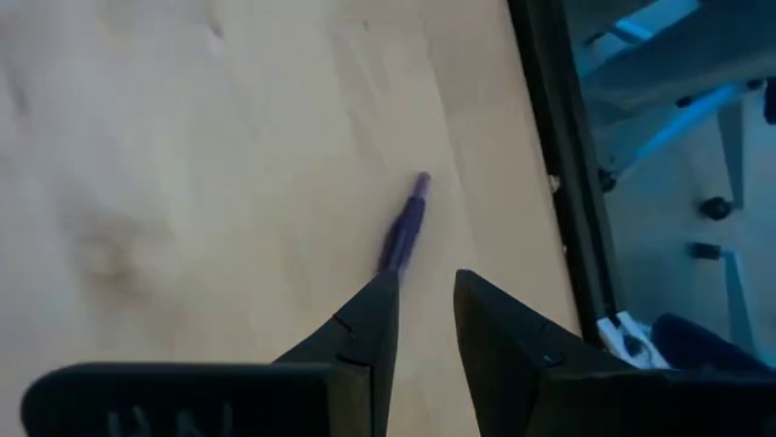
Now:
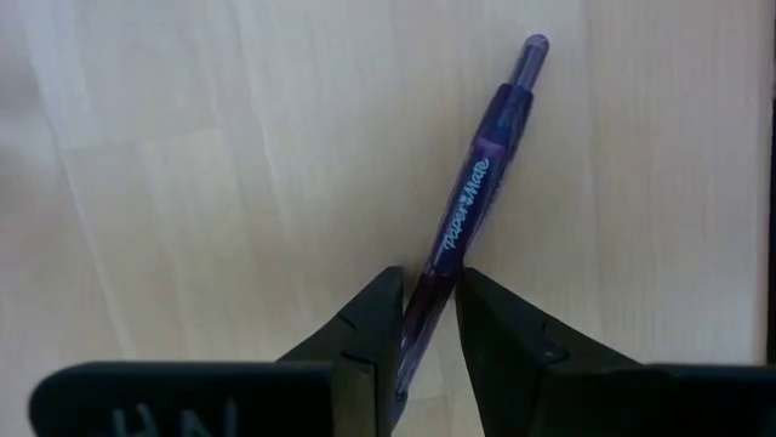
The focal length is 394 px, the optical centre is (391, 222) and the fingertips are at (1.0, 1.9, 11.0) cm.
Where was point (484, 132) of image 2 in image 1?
[400, 222]
